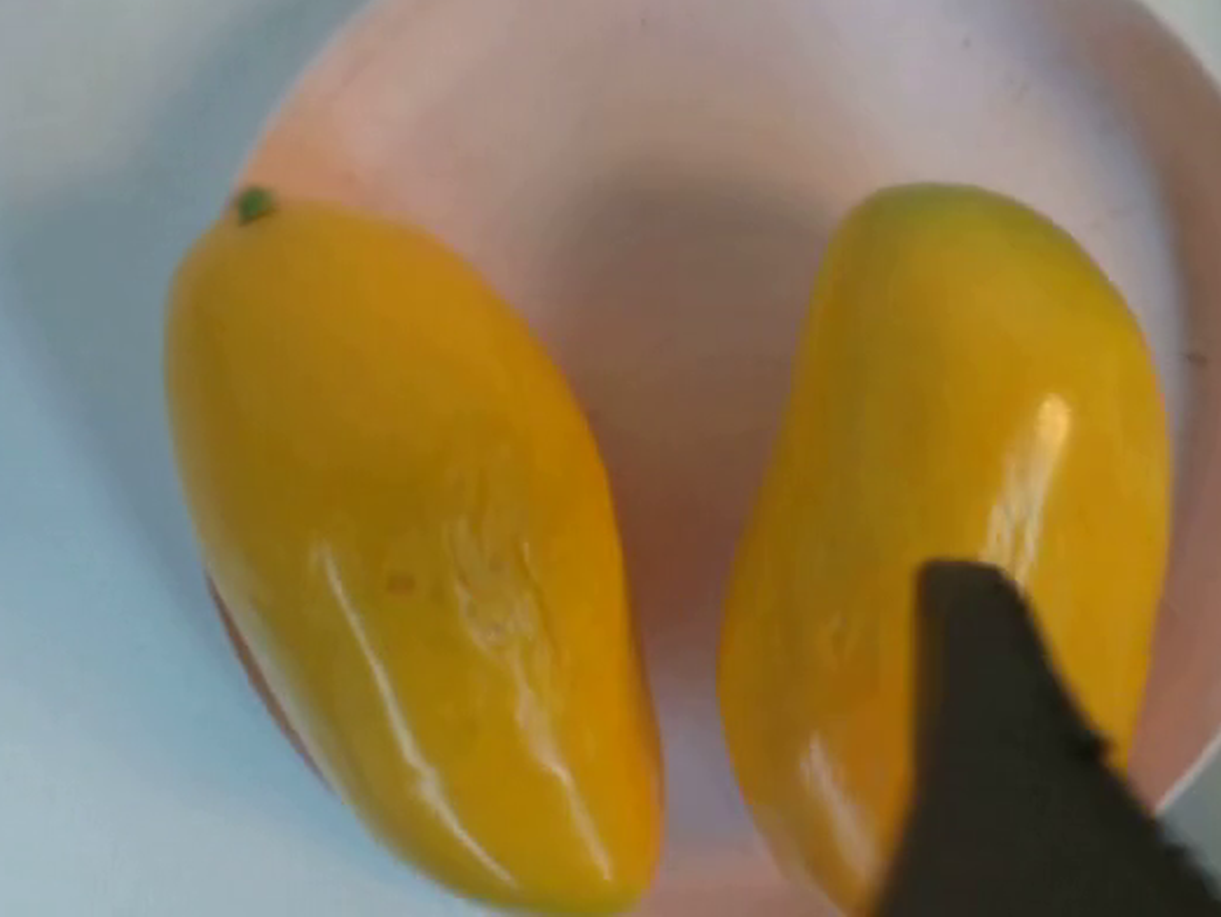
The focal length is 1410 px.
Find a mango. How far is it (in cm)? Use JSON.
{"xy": [974, 415], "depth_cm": 18.1}
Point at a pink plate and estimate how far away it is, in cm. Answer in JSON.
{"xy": [635, 92], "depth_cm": 23.1}
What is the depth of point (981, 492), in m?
0.18
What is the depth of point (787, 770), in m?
0.20
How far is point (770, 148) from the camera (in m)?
0.23
